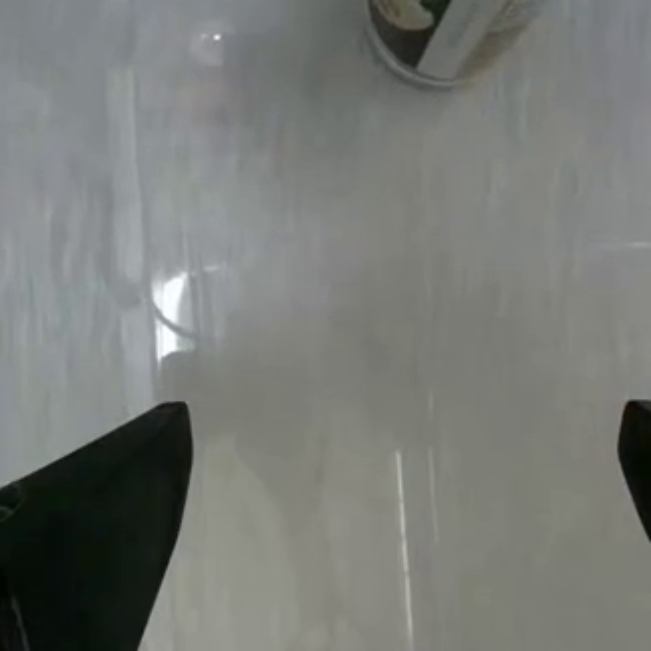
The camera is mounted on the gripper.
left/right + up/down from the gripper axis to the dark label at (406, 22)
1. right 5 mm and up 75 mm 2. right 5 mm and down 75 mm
1
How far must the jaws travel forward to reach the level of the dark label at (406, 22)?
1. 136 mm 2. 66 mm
1
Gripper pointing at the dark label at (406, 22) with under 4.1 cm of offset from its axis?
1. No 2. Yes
1
